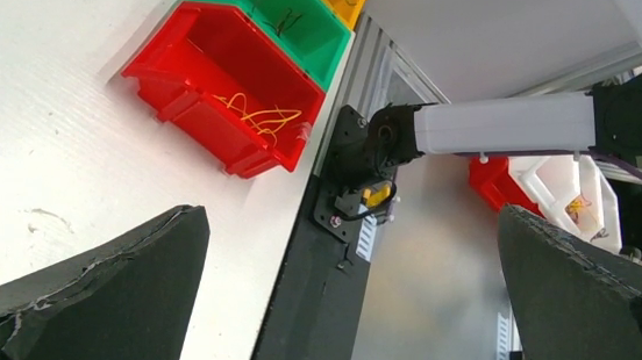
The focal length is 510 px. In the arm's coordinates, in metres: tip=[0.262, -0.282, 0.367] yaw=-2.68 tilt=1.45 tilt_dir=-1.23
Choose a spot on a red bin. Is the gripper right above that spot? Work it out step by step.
Red bin: pixel (209, 98)
Where the gripper would land: (1, 344)
Gap right in the picture ≈ 0.079 m
Gap up in the picture ≈ 0.215 m
Picture right, in the arm's axes = (cos(yaw), sin(yaw)) = (cos(-2.68), sin(-2.68)) = (-0.895, -0.445)
Picture up, in the arm's axes = (-sin(yaw), cos(yaw)) = (0.445, -0.895)
Move = gap right × picture right + gap up × picture up = 0.079 × (-0.895, -0.445) + 0.215 × (0.445, -0.895) = (0.025, -0.228) m
Goal = tip + move = (0.262, -0.282) + (0.025, -0.228) = (0.287, -0.510) m
Length of the move = √(0.025² + (-0.228)²) = 0.229 m
Lined up (within 0.02 m)? 0.229 ≥ 0.02, so no
